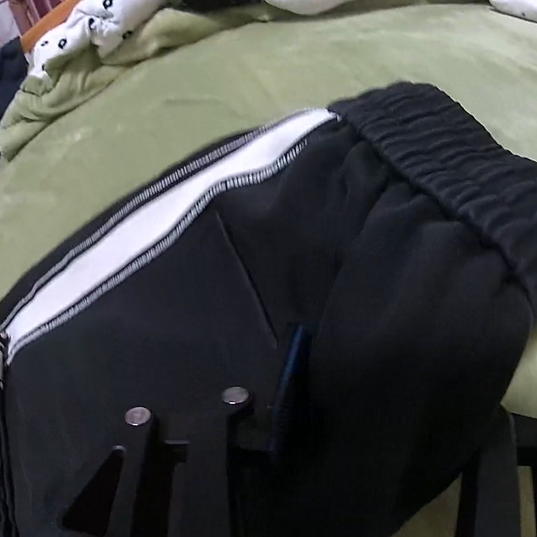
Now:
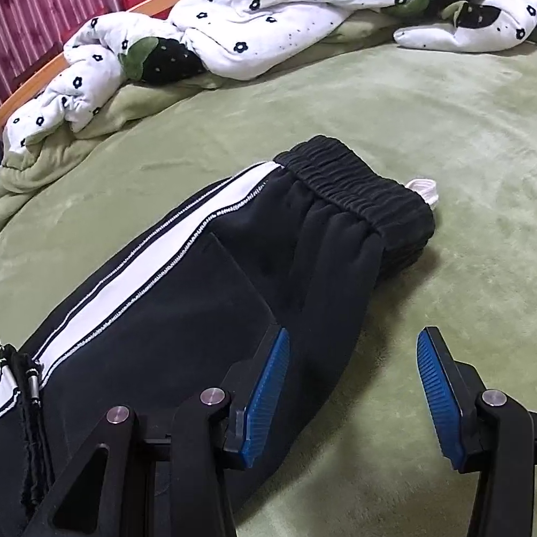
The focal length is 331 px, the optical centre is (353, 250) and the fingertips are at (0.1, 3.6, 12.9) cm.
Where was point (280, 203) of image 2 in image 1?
[328, 182]
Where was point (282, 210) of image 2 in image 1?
[329, 196]
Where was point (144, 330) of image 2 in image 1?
[110, 337]
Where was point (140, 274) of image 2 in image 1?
[117, 254]
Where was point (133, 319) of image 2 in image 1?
[100, 316]
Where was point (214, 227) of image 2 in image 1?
[222, 205]
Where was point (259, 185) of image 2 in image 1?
[297, 145]
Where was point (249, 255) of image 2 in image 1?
[267, 264]
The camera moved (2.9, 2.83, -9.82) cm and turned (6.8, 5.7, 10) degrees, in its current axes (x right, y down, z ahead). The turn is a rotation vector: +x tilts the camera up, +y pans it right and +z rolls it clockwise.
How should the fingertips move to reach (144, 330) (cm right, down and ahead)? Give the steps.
In image 1: (110, 337)
Lens distortion: too large to triangulate
Depth by eye ≈ 21.0 cm
Right of the camera ≈ -15.9 cm
Down from the camera ≈ 6.0 cm
From the fingertips = (right, down, depth) - fingertips = (-15.9, 6.0, 21.0) - (0.1, 3.6, 12.9) = (-16.0, 2.4, 8.1) cm
Would the fingertips close on that exact spot? no
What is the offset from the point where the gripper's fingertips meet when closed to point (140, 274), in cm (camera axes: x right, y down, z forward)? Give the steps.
In image 1: (117, 254)
Lens distortion: significant, but it mostly cancels in the depth
With the camera's turn undone = (117, 254) rotated by (-6.8, -5.7, -10) degrees = (67, 344)
Shift in x = 67 - 140 = -73 px
Pixels from centre = 67 - 353 = -286 px
Depth = (focal length * move right - pixels from centre * move ahead) / shift = (331 * 2.9 - (-286) * (-9.82)) / (-73) = (959.9 - 2808.52) / (-73) = -1848.62 / (-73) = 25.3 cm
Right of the camera ≈ -19.2 cm
Down from the camera ≈ 2.1 cm
From the fingertips = (right, down, depth) - fingertips = (-19.2, 2.1, 25.3) - (0.1, 3.6, 12.9) = (-19.3, -1.5, 12.4) cm
Would the fingertips close on that exact spot? no
